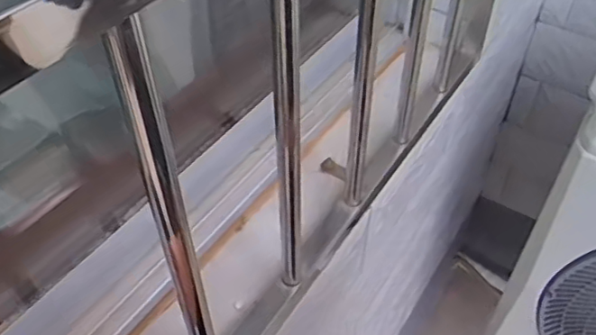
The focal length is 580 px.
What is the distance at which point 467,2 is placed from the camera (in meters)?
0.794

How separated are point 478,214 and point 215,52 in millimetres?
1071

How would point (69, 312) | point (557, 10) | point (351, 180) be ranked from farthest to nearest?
1. point (557, 10)
2. point (351, 180)
3. point (69, 312)

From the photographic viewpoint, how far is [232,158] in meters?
0.709

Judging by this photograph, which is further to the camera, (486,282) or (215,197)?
(486,282)

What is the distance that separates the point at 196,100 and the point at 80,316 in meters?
0.322

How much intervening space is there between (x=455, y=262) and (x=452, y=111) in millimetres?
907

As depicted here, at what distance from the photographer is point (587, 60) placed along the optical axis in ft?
3.898

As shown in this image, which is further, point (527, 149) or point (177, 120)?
point (527, 149)

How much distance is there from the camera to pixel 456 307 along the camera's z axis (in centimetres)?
164.7

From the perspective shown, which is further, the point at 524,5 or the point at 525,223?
the point at 525,223

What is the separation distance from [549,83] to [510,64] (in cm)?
9.7

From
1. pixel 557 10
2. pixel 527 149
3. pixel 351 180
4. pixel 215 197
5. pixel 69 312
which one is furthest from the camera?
pixel 527 149

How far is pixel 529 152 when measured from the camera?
4.710ft

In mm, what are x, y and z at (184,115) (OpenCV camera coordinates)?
(-145, -66, 765)

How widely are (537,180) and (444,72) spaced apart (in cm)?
80.7

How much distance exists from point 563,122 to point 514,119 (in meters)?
0.115

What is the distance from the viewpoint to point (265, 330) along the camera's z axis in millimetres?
580

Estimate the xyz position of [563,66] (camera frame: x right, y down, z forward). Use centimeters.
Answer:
(58.0, -22.2, 123.5)

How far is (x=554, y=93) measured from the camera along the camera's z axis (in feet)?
4.251

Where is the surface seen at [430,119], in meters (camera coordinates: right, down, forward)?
(0.178, -0.065, 0.774)

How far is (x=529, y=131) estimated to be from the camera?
4.618 feet

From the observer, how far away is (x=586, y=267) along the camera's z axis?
0.837 meters
